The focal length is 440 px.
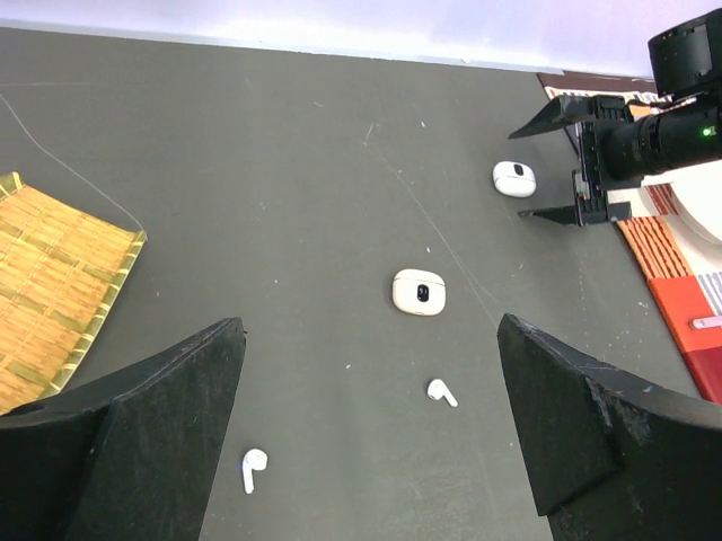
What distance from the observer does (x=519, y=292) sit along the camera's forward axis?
0.488 meters

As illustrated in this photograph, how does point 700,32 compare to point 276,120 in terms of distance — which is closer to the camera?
point 700,32

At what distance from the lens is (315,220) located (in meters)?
0.466

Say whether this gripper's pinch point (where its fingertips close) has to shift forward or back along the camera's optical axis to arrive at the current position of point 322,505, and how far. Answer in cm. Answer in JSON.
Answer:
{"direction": "forward", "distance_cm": 20.0}

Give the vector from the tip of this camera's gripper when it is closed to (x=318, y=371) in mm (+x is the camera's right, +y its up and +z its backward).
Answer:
(-44, -71, -247)

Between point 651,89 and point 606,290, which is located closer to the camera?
point 606,290

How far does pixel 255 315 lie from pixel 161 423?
31.6 centimetres

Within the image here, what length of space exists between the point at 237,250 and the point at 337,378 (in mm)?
157

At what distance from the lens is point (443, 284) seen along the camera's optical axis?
469mm

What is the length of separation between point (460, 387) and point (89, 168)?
1.381ft

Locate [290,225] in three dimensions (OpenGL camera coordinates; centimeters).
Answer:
(-7.9, 4.7, -45.6)

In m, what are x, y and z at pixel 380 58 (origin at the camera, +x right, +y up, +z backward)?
(0.019, 0.297, -0.610)

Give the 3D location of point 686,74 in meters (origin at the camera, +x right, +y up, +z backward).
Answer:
(0.271, 0.167, -0.370)

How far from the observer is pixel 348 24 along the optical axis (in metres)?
0.584

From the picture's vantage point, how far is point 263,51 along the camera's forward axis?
0.560m

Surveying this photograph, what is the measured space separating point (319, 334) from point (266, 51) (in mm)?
382

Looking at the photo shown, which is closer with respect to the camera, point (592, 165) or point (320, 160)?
point (592, 165)

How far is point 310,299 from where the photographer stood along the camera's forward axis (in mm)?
425

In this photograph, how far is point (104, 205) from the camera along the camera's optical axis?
416mm

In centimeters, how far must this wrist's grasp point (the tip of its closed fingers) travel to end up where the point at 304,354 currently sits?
26.3

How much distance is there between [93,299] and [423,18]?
53.5 cm

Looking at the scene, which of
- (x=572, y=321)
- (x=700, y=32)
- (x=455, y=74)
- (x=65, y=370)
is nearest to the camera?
(x=65, y=370)

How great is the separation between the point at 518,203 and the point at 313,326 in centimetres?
30.6

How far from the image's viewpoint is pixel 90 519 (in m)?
0.073

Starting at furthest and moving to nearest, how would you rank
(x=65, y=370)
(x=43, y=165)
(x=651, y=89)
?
(x=651, y=89)
(x=43, y=165)
(x=65, y=370)

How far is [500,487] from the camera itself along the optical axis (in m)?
0.389

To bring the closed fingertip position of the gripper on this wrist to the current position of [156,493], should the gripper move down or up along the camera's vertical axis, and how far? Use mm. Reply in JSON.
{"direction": "down", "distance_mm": 28}
